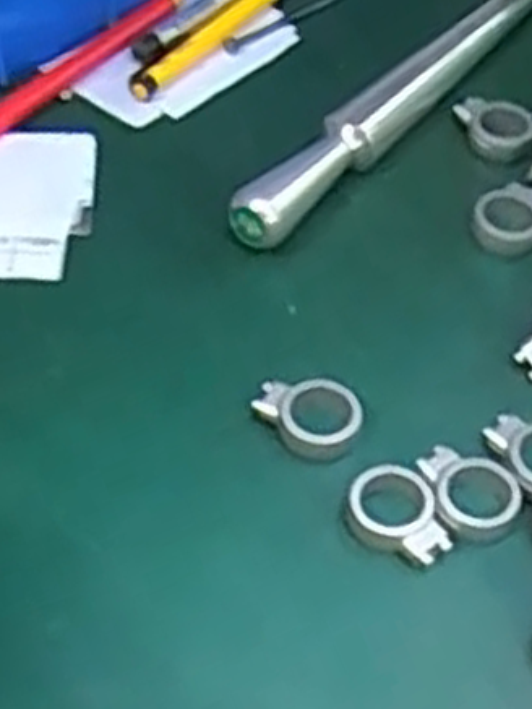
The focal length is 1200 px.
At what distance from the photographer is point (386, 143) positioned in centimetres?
46.7

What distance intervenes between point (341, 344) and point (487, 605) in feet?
0.349

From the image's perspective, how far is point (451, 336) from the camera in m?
0.404

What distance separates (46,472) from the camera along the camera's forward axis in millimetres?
373

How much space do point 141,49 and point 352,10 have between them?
0.336 feet

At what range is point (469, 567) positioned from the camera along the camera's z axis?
35.3 centimetres

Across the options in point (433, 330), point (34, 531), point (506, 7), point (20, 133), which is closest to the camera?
point (34, 531)

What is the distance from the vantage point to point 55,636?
1.110ft

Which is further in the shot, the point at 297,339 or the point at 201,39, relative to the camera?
the point at 201,39

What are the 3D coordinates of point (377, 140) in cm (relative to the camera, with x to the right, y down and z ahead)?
(4.2, -8.1, 46.2)

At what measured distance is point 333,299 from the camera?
421mm

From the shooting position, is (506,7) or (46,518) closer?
(46,518)

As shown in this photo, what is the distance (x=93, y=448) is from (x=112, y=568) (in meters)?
0.042

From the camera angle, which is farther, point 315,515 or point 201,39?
point 201,39

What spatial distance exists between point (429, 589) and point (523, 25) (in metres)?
0.290

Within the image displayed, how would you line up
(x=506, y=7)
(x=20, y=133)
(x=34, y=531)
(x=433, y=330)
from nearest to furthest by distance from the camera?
(x=34, y=531), (x=433, y=330), (x=20, y=133), (x=506, y=7)

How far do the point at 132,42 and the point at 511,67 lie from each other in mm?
162

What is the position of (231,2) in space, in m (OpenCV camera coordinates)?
(-0.014, -0.147, 0.520)

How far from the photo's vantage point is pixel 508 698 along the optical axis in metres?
0.327

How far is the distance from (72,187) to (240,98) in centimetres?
9.0

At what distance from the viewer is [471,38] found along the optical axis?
0.499 meters

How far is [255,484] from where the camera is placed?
36.9cm

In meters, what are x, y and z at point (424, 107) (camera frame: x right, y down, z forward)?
(0.063, -0.097, 0.482)
